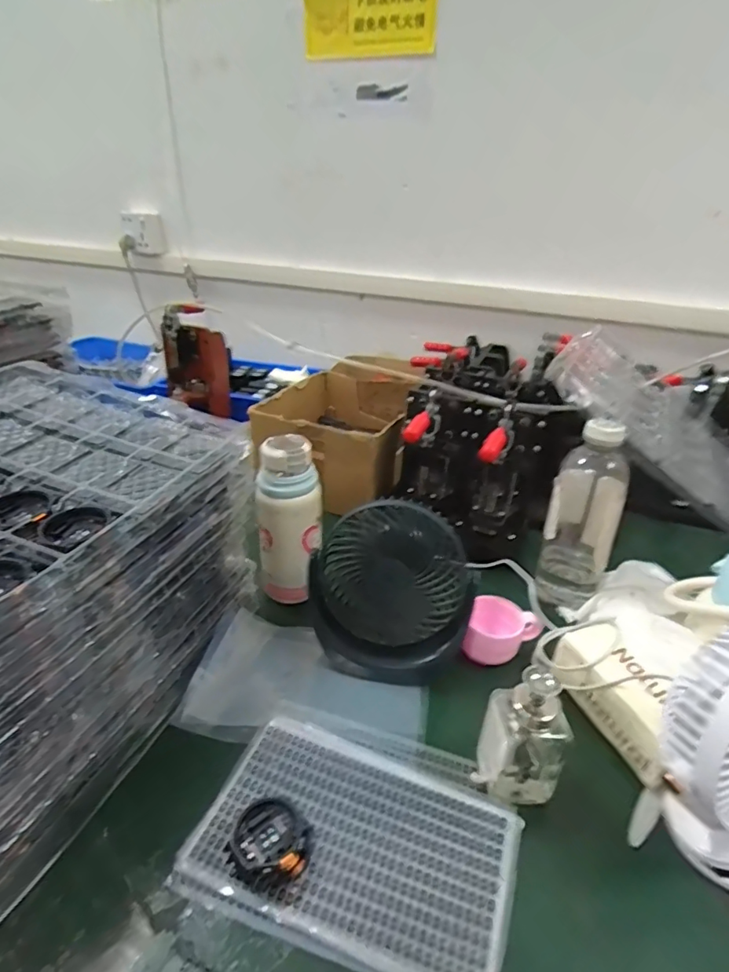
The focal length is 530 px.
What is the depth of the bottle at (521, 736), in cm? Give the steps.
Edges: (544, 669), (509, 806)
True size ~ 11.3 cm
Apparent size = sqrt((544 - 509)**2 + (806 - 669)**2) = 141 px
Distance from the camera = focal length * true size / apparent size = 530 * 11.3 / 141 = 42.5 cm
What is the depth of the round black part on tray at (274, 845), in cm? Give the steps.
Edges: (271, 797), (271, 893)
True size ~ 6.9 cm
Apparent size = 893 - 797 = 96 px
Distance from the camera = focal length * true size / apparent size = 530 * 6.9 / 96 = 38.1 cm
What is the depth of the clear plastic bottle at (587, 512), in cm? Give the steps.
Edges: (606, 418), (563, 607)
True size ~ 23.5 cm
Apparent size = sqrt((606 - 563)**2 + (607 - 418)**2) = 194 px
Distance from the camera = focal length * true size / apparent size = 530 * 23.5 / 194 = 64.2 cm
